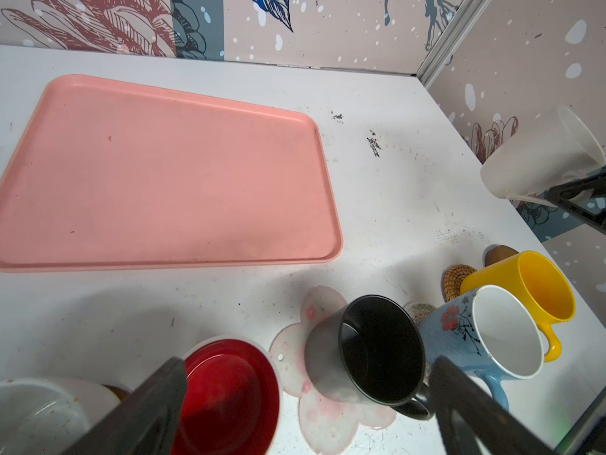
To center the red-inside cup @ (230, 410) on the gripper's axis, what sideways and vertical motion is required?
That's 6.8 cm to the left and 16.3 cm down.
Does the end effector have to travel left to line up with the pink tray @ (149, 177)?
yes
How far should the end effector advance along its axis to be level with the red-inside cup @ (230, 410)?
That'd be 7.8 cm.
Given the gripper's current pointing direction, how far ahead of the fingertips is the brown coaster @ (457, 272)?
26.8 cm in the pointing direction.
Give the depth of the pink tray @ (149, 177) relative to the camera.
Approximately 32.7 cm.
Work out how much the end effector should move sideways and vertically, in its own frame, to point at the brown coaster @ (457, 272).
To center the brown coaster @ (457, 272) on the tool axis, the gripper moves 24.7 cm to the right and 16.3 cm down.
